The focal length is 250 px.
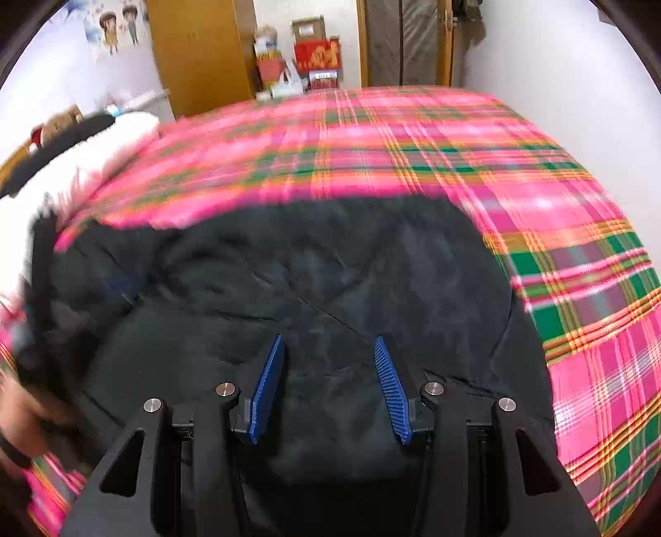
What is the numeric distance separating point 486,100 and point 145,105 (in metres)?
1.629

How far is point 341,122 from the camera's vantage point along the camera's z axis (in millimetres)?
512

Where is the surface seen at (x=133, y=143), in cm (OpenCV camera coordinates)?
(-70.7, -48.4, 61.3)

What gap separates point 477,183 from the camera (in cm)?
32.0

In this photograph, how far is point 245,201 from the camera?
34.1 centimetres

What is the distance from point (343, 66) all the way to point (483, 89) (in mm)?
1303

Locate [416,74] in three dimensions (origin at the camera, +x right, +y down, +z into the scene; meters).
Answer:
(0.963, -2.223, 2.002)

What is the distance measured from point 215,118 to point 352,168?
71.4 centimetres

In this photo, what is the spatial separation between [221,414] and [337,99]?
856 mm

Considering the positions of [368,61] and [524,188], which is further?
[368,61]

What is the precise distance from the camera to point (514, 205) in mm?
280

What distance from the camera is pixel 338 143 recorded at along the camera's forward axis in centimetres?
43.8

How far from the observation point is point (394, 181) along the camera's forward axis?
33.8 cm

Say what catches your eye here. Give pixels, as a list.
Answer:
- jacket (330, 264)

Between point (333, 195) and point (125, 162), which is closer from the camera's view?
point (333, 195)

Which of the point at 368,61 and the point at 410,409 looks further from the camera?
the point at 368,61

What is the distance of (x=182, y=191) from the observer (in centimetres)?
40.0

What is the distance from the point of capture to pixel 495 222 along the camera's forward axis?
0.269 metres
